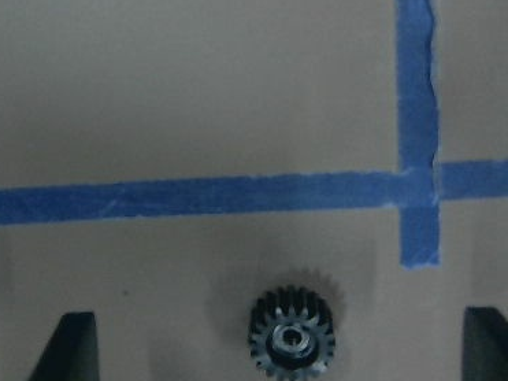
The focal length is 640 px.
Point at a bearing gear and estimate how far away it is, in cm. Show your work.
Position in the image: (292, 339)
Opposite edges: (249, 334), (333, 334)
Size in pixels = 333 - 249 = 84 px
Actual size ≈ 2.2 cm
Depth = focal length × actual size / size in pixels = 640 × 2.2 / 84 = 16.8 cm
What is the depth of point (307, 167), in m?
0.161
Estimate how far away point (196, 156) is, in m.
0.161
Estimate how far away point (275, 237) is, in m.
0.165
